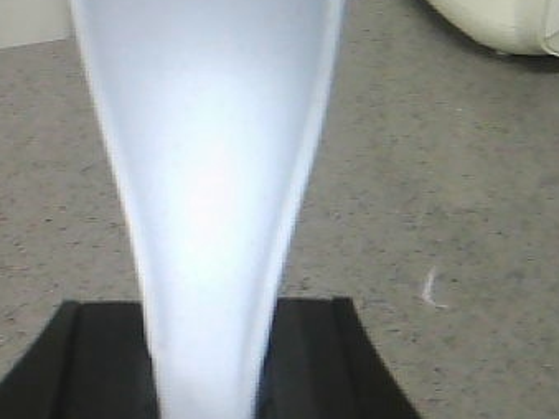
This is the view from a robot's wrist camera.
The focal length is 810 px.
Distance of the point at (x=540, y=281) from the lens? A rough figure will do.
22 inches

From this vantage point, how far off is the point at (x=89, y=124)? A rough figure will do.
25 inches

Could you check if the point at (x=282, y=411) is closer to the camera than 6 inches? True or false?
True

